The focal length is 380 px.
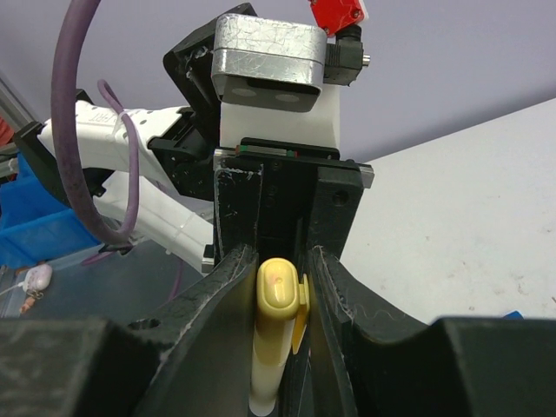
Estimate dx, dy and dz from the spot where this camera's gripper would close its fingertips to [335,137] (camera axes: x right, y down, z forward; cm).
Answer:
(2.7, -5.2, 3.4)

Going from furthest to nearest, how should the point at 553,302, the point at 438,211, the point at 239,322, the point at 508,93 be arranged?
the point at 508,93 → the point at 438,211 → the point at 553,302 → the point at 239,322

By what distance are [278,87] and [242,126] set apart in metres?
0.041

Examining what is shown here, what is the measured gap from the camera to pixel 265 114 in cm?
17.5

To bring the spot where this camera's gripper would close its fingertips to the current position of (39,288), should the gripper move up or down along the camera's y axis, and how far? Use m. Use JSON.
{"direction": "down", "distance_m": 0.138}

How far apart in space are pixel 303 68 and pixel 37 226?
76.2 cm

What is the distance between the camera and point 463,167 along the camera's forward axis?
70.8cm

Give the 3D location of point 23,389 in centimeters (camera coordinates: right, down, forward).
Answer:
(-2.0, 1.4, 3.0)

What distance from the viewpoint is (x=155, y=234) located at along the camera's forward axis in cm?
48.7

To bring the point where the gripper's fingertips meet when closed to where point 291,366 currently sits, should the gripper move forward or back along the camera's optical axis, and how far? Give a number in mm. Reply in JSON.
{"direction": "forward", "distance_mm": 19}

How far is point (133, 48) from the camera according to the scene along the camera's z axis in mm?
560

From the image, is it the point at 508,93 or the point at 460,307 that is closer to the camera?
the point at 460,307

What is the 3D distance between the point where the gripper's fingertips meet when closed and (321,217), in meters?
0.034

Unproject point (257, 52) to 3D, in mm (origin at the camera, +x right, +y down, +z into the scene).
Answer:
(-7, -56, 135)

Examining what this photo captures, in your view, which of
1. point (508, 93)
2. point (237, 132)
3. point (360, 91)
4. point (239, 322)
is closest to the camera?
point (239, 322)

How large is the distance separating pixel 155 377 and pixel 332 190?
0.433 feet

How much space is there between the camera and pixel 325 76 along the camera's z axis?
15.2 cm

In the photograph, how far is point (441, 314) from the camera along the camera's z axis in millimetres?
531

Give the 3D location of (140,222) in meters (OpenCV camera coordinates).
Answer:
(-0.172, 0.018, 0.479)

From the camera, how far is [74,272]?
0.770 meters

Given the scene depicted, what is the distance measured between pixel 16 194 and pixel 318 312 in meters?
0.917

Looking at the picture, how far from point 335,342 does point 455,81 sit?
78.0 centimetres

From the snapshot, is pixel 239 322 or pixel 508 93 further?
pixel 508 93

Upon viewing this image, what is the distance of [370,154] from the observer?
2.635ft

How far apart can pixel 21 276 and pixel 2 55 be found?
0.465 metres

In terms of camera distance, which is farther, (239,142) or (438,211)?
(438,211)

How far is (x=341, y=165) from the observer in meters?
0.176
